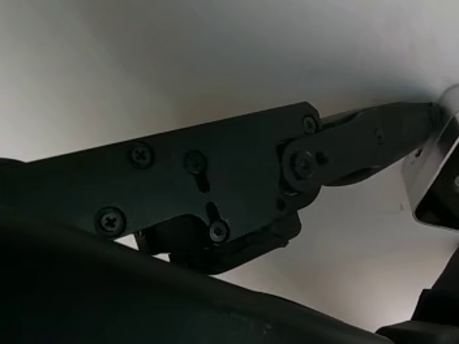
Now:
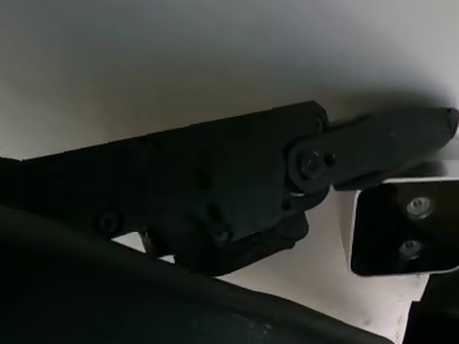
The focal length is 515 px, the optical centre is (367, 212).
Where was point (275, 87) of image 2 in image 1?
[421, 75]
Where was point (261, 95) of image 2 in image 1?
[408, 84]
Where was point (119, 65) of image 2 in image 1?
[292, 62]
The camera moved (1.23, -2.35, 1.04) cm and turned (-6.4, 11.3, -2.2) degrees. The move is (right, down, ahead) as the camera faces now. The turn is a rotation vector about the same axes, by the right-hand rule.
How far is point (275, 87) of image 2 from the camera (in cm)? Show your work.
In image 1: (421, 75)
Lens distortion: small
With the camera's turn undone = (421, 75) rotated by (6.4, -11.3, 2.2) degrees = (326, 12)
Shift in y = 12 - 87 = -75 px
Pixels from centre = 12 - 212 = -200 px
Depth = (focal length × move down - pixels from centre × move ahead) / shift = (515 × (-2.35) - (-200) × 1.04) / (-75) = (-1210.25 - (-208)) / (-75) = -1002.25 / (-75) = 13.4 cm
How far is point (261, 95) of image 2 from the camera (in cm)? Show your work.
In image 1: (408, 84)
Lens distortion: small
With the camera's turn undone = (408, 84) rotated by (6.4, -11.3, 2.2) degrees = (312, 20)
Shift in y = 20 - 95 = -75 px
Pixels from centre = 20 - 212 = -192 px
Depth = (focal length × move down - pixels from centre × move ahead) / shift = (515 × (-2.35) - (-192) × 1.04) / (-75) = (-1210.25 - (-199.68)) / (-75) = -1010.57 / (-75) = 13.5 cm
